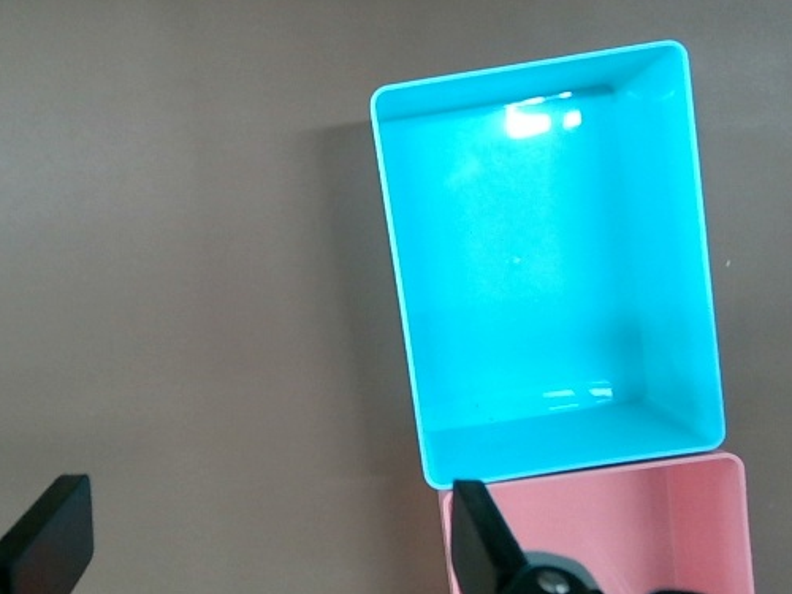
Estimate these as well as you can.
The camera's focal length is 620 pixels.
Splitting the image down the middle, would the left piece hold more or less of the pink bin at pixel (659, 525) than the right piece? -> less
Which way should the blue bin at pixel (540, 181) be pushed to move it toward the nearest side edge of the photo, left or right? -> right
